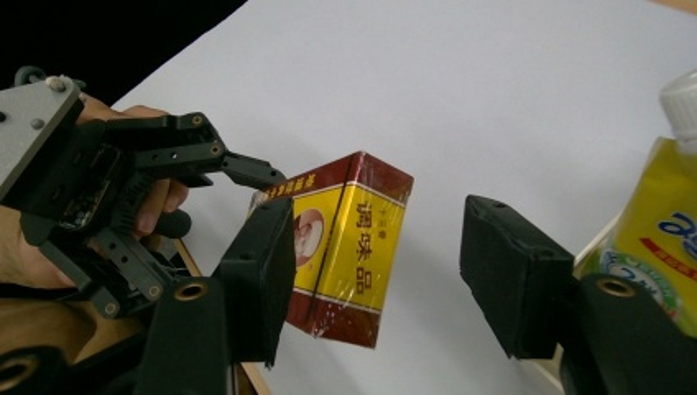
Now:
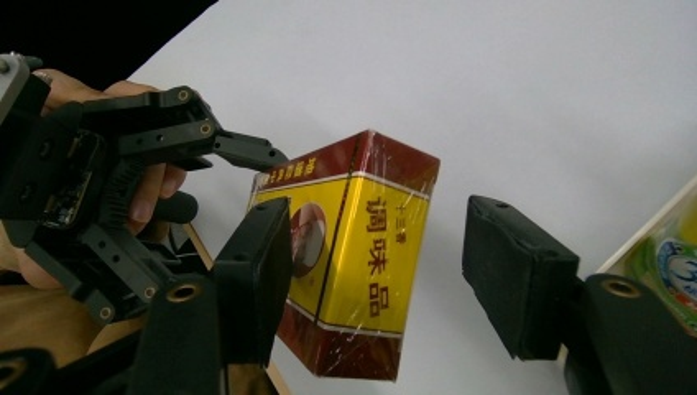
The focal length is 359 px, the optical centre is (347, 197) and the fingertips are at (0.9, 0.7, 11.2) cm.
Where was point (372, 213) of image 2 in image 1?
[361, 213]
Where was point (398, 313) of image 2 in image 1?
[378, 293]
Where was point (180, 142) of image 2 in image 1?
[191, 159]
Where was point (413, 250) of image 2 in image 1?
[391, 245]
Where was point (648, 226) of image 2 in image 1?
[598, 238]
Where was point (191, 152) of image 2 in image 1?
[199, 169]
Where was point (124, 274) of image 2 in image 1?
[131, 273]
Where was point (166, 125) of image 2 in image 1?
[179, 145]
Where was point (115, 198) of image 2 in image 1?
[126, 206]
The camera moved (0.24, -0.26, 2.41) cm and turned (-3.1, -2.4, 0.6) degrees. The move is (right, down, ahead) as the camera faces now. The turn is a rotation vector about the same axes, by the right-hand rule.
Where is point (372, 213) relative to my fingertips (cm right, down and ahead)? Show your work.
In image 1: (361, 213)
Lens distortion: small, but there's too little parallax to triangulate reliably
Depth ≈ 10.5 cm
Right of the camera = (x - centre x) · depth / focal length = (372 - 347) · 10.5 / 359 = 0.7 cm
Down from the camera = (y - centre y) · depth / focal length = (213 - 197) · 10.5 / 359 = 0.5 cm
Offset = (right, down, depth) - fingertips = (0.7, 0.5, 10.5) - (0.9, 0.7, 11.2) = (-0.2, -0.2, -0.7) cm
Would the fingertips close on that exact spot? yes
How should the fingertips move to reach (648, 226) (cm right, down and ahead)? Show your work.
In image 1: (598, 238)
Lens distortion: small
With the camera's turn undone = (598, 238) rotated by (3.1, 2.4, -0.6) degrees = (620, 217)
Shift in x = 620 - 648 = -28 px
Pixels from centre = 620 - 347 = 273 px
Depth = (focal length · move right - pixels from centre · move ahead) / shift = (359 · 0.24 - 273 · 2.41) / (-28) = (86.16 - 657.93) / (-28) = -571.77 / (-28) = 20.4 cm
Right of the camera ≈ 17.3 cm
Down from the camera ≈ 1.7 cm
Offset = (right, down, depth) - fingertips = (17.3, 1.7, 20.4) - (0.9, 0.7, 11.2) = (16.4, 1.0, 9.2) cm
Would the fingertips close on that exact spot? no
